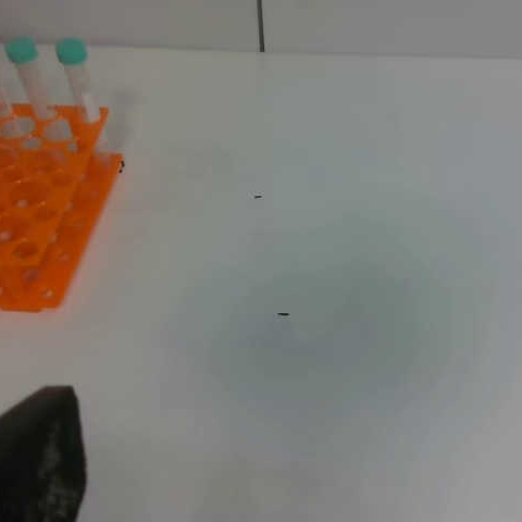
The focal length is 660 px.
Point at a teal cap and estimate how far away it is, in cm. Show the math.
Location: (72, 53)
Edges: (57, 51), (86, 51)
Span in the image = 86 - 57 = 29 px
Real span ≈ 1.9 cm
Depth = focal length * real span / span in the image = 660 * 1.9 / 29 = 43.2 cm
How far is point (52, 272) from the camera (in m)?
0.468
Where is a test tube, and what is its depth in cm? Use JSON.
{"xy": [21, 49], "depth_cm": 47.2}
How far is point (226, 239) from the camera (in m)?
0.503
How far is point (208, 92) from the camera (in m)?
0.621
